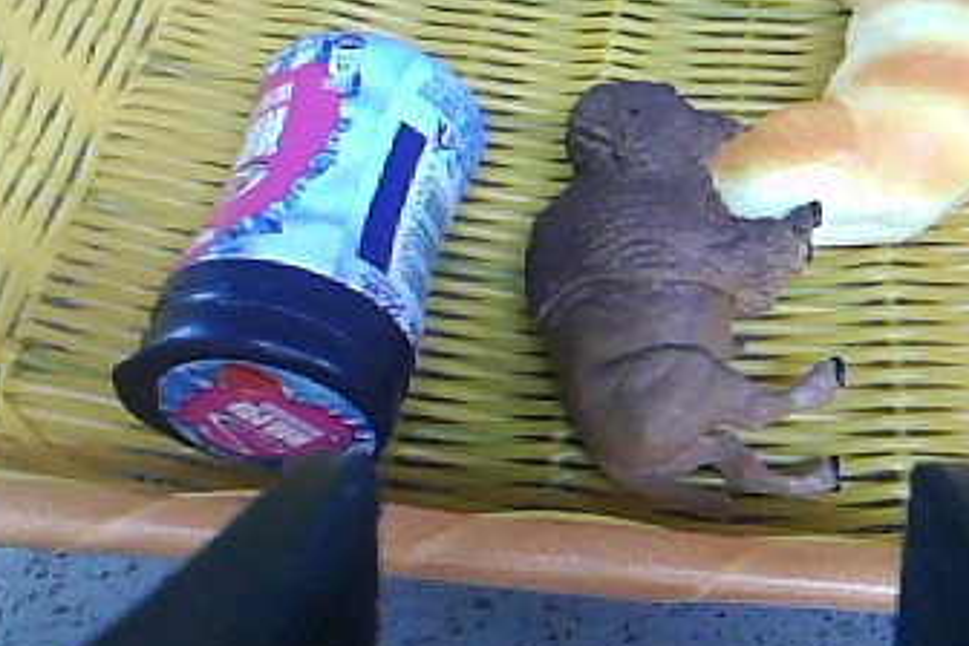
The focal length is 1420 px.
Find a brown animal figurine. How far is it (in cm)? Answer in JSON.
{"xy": [641, 275], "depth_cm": 28.1}
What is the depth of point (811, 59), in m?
0.35
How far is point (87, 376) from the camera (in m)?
0.28
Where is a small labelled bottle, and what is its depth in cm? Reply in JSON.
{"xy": [278, 350], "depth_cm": 24.2}
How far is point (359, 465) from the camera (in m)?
0.11
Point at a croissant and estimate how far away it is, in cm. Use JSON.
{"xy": [935, 102], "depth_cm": 30.3}
